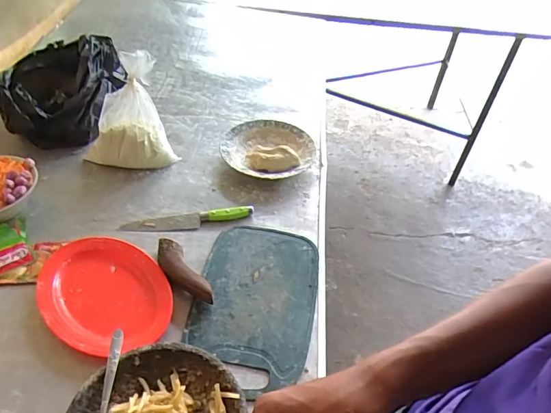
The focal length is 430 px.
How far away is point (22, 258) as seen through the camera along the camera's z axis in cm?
66.4

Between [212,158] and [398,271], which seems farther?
[398,271]

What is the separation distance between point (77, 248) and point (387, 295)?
117.8 cm

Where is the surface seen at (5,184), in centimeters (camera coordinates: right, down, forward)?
(-43.9, -3.5, 69.1)

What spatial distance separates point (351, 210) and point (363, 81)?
773 mm

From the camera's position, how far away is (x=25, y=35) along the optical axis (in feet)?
3.43

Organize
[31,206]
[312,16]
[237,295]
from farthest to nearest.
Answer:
[312,16], [31,206], [237,295]

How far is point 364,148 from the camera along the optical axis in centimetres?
214.0

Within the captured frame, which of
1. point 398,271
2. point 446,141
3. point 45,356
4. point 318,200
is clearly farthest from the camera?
point 446,141

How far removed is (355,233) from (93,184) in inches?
47.14

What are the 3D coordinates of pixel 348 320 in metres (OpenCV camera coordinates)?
(0.256, 0.397, 1.483)

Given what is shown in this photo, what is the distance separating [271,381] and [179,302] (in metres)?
0.18

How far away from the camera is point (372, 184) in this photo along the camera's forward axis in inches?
78.57

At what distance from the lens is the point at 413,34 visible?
175.3 cm

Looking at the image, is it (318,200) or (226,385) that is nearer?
(226,385)

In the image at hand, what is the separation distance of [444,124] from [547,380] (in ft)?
7.46

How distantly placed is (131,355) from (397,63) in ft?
6.49

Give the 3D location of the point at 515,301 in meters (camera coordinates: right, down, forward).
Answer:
(0.200, 0.079, 0.353)

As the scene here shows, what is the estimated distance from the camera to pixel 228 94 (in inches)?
41.43

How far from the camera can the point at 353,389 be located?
1.030 feet

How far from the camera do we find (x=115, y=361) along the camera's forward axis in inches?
20.40

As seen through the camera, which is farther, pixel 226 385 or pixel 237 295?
pixel 237 295

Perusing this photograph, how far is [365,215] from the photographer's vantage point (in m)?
1.86
